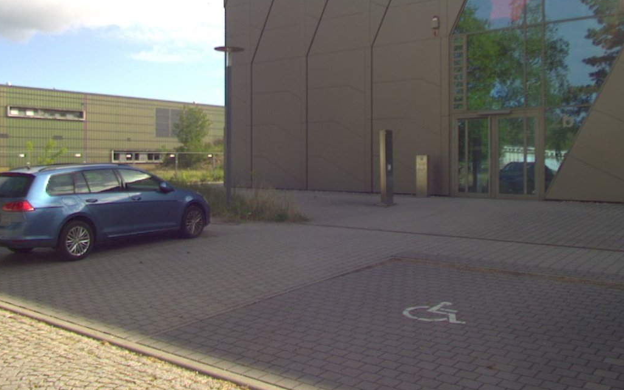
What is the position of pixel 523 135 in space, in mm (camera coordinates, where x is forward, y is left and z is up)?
(17940, -6026, 1682)

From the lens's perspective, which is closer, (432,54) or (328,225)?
(328,225)

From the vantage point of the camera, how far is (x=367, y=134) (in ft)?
68.7

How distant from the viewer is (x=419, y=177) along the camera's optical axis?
62.6 feet

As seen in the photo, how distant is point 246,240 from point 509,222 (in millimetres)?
5781

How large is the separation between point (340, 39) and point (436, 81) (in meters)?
3.96

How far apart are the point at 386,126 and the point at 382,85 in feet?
4.45

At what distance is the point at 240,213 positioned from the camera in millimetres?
14523

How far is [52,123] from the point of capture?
7527 centimetres

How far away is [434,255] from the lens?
9412mm

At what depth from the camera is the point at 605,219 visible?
44.4 feet

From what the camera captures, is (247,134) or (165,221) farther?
(247,134)

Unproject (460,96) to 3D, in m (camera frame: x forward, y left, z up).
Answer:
(19.02, -4.54, 2.96)

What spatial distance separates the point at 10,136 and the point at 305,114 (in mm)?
60659

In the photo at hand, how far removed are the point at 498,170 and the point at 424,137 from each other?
99.0 inches

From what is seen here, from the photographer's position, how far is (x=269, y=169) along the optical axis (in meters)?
23.5

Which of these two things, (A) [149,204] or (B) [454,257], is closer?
(B) [454,257]

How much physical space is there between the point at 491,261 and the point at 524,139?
999cm

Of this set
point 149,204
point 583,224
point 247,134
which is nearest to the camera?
point 149,204

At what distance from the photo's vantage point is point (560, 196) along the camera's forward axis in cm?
1750

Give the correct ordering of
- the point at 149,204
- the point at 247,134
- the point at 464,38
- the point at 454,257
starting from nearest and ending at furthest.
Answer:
the point at 454,257, the point at 149,204, the point at 464,38, the point at 247,134

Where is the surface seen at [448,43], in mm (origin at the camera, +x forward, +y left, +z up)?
(19137, -4233, 4613)

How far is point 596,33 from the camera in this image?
37.4m
